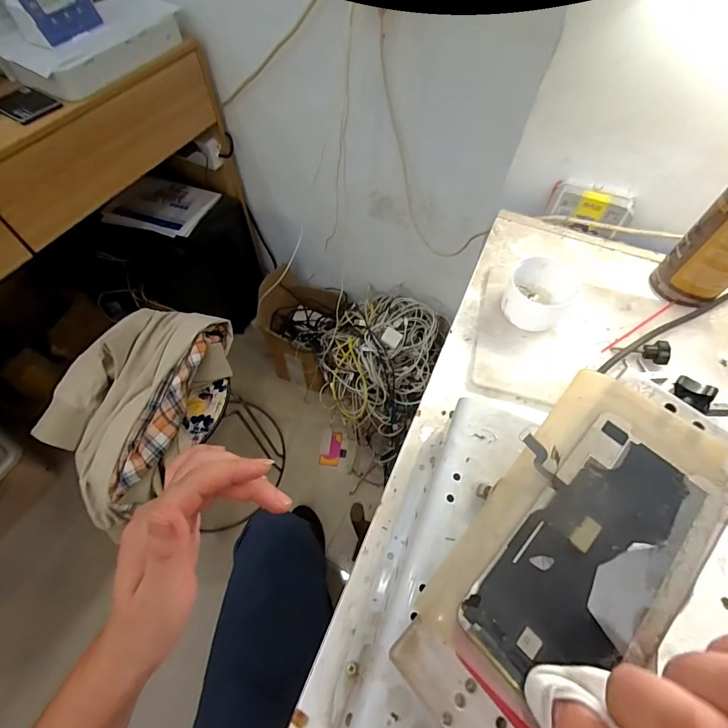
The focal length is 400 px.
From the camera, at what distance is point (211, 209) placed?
38.54 inches

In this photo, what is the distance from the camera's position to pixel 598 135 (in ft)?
1.458

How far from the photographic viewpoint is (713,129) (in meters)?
0.392

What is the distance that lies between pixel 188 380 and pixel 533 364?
0.541m

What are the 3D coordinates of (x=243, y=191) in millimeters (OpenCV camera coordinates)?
(-321, -459, 1014)

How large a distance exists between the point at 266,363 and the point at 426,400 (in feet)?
3.000

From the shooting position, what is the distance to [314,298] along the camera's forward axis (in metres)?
1.152

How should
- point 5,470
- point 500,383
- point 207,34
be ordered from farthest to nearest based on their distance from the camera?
1. point 5,470
2. point 207,34
3. point 500,383

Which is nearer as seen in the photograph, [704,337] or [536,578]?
[536,578]

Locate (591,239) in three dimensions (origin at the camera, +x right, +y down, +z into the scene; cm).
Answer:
(28.8, -16.0, 50.3)

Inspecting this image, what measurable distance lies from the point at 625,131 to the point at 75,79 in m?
0.784

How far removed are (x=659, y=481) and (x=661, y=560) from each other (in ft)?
0.121

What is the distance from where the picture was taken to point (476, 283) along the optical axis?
47.1 cm

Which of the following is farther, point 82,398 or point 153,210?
point 153,210

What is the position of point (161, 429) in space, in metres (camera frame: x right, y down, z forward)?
(-0.325, 0.101, 0.645)

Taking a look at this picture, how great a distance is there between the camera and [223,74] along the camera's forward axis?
768 millimetres

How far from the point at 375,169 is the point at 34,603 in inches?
52.86

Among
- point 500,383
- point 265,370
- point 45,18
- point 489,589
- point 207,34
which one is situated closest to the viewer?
point 489,589

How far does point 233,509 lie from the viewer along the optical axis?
1058 millimetres

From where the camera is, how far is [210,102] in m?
0.799

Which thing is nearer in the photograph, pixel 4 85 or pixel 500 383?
pixel 500 383

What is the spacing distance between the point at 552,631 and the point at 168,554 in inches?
7.40

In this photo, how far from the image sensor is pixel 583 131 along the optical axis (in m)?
0.447
